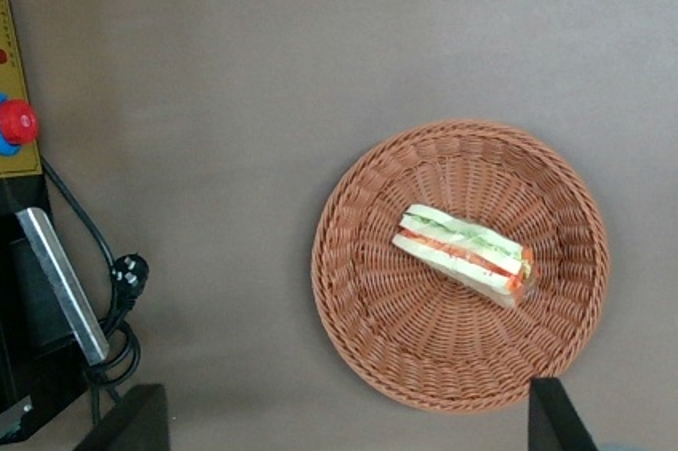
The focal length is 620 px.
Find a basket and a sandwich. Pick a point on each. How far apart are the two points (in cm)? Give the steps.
Basket: at (376, 320), depth ≈ 65.1 cm
Sandwich: at (464, 251), depth ≈ 56.9 cm
Difference across the image ≈ 11.9 cm
Depth difference = 65.1 − 56.9 = 8.2 cm
Distance = √(difference across the image² + depth difference²) = √(11.9² + 8.2²) = 14.5 cm
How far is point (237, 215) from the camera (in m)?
0.65
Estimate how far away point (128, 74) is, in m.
0.63
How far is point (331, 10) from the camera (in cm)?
64.2
